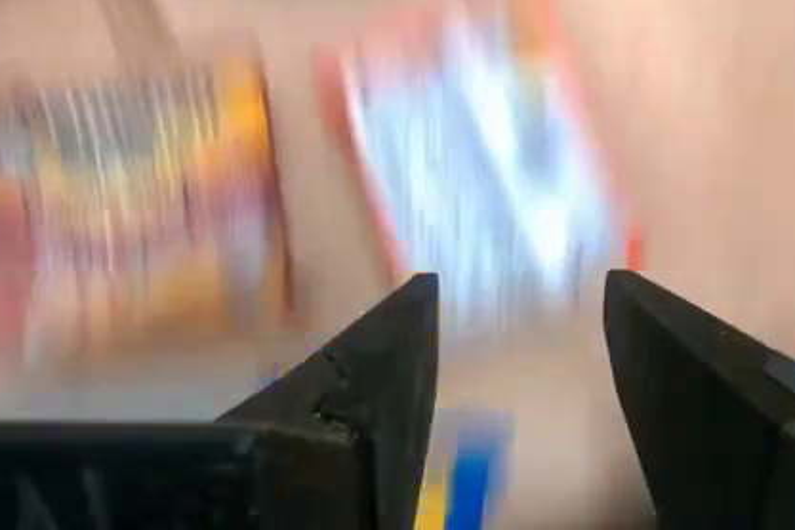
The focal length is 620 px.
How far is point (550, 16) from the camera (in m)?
0.320
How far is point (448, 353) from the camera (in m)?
0.288
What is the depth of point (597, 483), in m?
0.289
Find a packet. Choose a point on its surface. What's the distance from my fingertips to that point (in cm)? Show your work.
Where the fingertips would meet: at (520, 296), depth: about 10.9 cm
Packet: at (107, 174), depth: about 24.2 cm
Forward = object depth - fingertip depth = 24.2 - 10.9 = 13.3 cm
Right of the fingertips: about -15.0 cm
Down from the fingertips: about -2.5 cm
Total distance = sqrt(forward^2 + right^2 + down^2) = sqrt(13.3^2 + (-15.0)^2 + (-2.5)^2) = 20.2 cm
